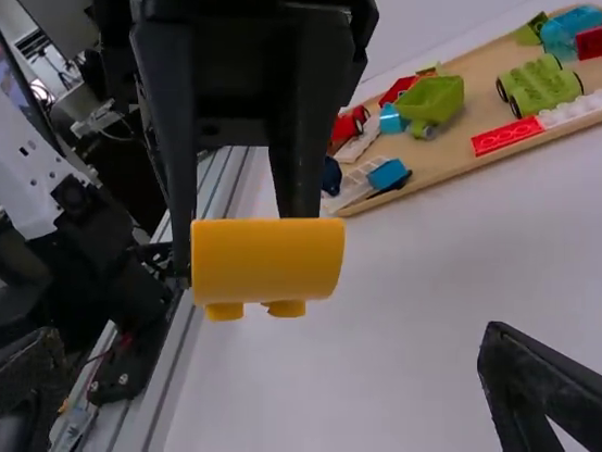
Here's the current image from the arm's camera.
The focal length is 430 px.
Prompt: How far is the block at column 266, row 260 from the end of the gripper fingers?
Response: 0.023 m

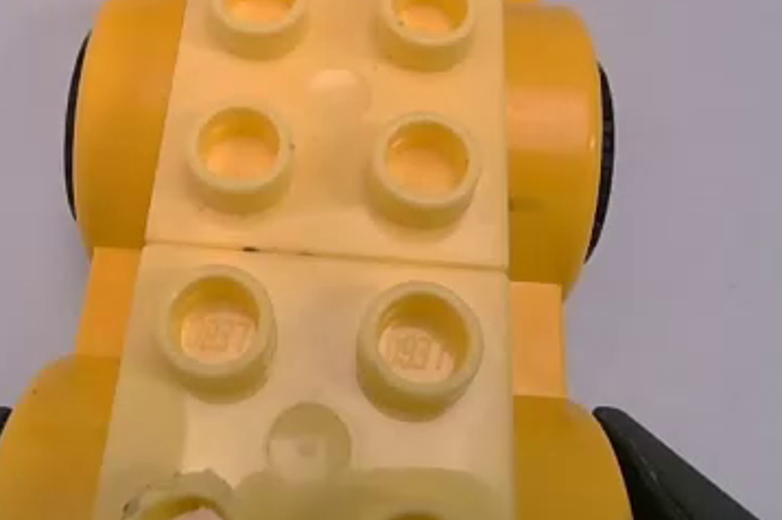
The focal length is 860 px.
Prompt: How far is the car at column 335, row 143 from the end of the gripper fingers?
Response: 0.039 m

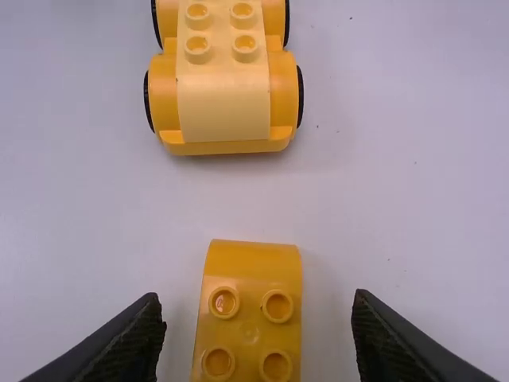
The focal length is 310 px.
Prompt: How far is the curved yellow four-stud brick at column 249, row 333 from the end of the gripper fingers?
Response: 0.007 m

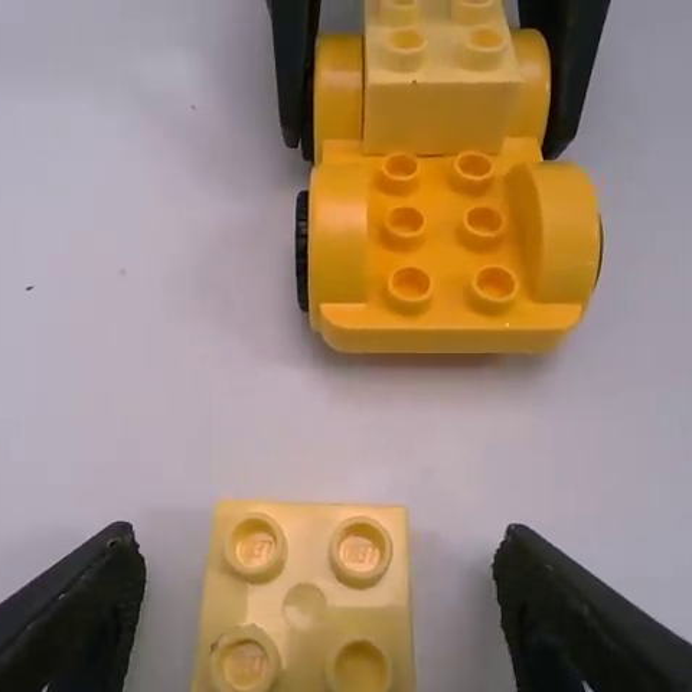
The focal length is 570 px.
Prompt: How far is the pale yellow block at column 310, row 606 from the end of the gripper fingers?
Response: 0.012 m

